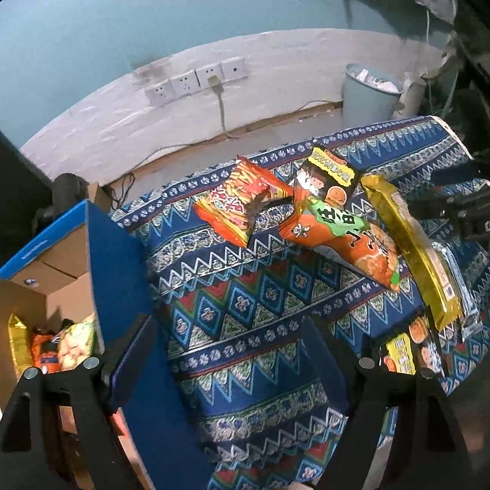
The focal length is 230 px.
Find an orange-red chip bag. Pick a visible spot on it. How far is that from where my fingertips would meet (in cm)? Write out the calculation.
Where the fingertips would meet: at (227, 314), depth ≈ 13.1 cm
Orange-red chip bag: at (230, 208), depth ≈ 24.3 cm
Forward = object depth - fingertip depth = 24.3 - 13.1 = 11.2 cm
Right of the fingertips ≈ 0.3 cm
Down from the fingertips ≈ -8.3 cm
Straight-line distance = √(forward² + right² + down²) = √(11.2² + 0.3² + (-8.3)²) = 13.9 cm
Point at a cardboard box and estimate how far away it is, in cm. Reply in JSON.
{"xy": [75, 285], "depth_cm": 29.9}
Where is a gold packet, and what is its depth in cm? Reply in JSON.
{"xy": [408, 244], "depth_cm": 22.0}
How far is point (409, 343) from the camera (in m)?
0.17
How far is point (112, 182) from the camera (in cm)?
84.9
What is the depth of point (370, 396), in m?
0.05
